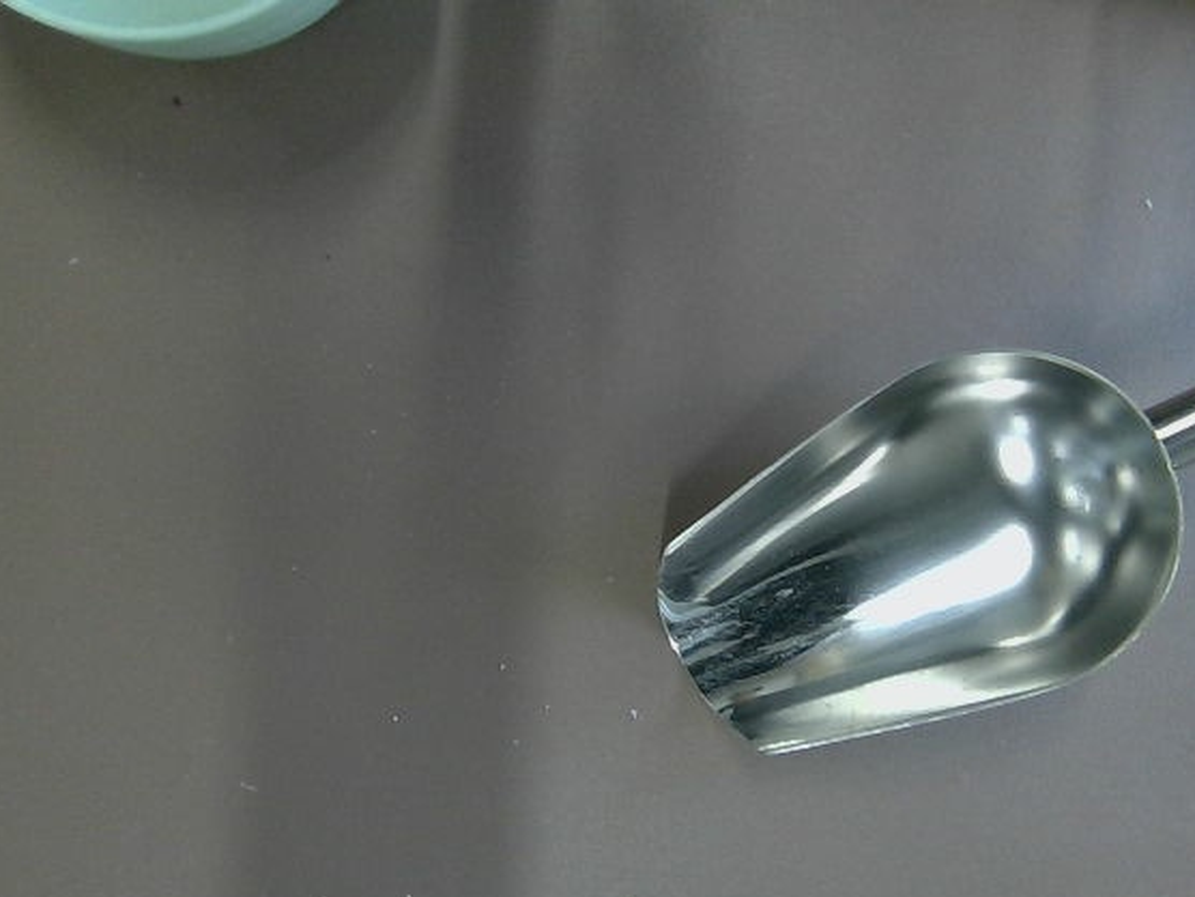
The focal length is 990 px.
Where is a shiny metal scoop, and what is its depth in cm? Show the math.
Location: (948, 536)
Endpoints: (980, 353), (1062, 682)
Span in pixels = √((1062 - 980)² + (682 - 353)²) = 339 px
Actual span ≈ 9.6 cm
Distance = focal length · actual span / span in pixels = 990 · 9.6 / 339 = 28.0 cm
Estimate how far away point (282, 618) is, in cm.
31.0
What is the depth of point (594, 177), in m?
0.30
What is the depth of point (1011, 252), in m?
0.31
